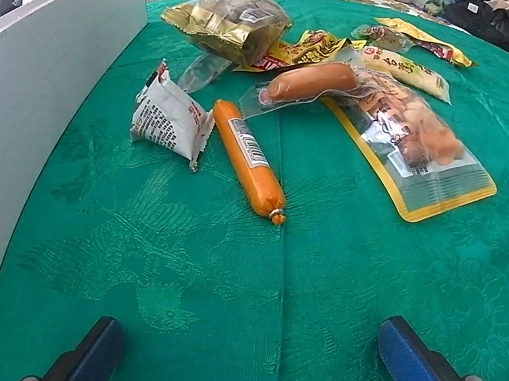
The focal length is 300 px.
Does the orange sausage stick measure wider than 30 millimetres across? (Y/N) -> N
distance from camera to the orange sausage stick (millimeters)? Tell me briefly. -> That's 140 millimetres.
What depth would a depth sensor at the camera report for the long yellow packet seen at x=443, y=50 (millimeters)? Tell me briefly. -> Around 280 millimetres.
